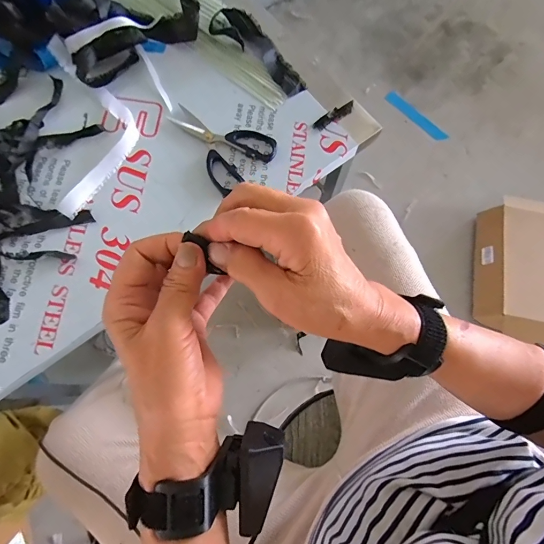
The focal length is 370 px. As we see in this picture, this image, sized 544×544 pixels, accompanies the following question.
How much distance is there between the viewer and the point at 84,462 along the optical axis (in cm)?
43.6

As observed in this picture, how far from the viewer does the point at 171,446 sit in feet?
0.73

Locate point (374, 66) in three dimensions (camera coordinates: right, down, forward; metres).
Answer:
(0.342, -0.685, 1.239)

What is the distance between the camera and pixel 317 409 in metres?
0.52

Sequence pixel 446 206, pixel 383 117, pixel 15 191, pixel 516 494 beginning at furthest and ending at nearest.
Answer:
1. pixel 383 117
2. pixel 446 206
3. pixel 15 191
4. pixel 516 494

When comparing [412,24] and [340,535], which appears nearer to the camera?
[340,535]

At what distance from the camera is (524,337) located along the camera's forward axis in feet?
2.94

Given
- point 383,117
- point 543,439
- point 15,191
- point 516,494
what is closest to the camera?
point 516,494

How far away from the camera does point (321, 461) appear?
50.0cm

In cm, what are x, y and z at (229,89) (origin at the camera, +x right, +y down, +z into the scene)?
(-7.3, -31.6, 64.1)

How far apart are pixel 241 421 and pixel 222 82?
2.394 feet

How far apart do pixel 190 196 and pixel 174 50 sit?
11.27 inches

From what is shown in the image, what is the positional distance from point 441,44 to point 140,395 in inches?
58.65

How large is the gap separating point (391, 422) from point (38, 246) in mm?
530

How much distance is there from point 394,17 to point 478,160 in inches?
24.09

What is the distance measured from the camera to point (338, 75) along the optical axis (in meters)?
1.24

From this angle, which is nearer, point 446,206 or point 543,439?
point 543,439

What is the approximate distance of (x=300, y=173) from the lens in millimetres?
599

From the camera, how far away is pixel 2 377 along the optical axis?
0.49 metres

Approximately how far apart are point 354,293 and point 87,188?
49.9 centimetres

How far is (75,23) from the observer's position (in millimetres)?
587

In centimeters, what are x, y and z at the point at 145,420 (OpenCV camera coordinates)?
(-7.5, 8.8, 22.0)
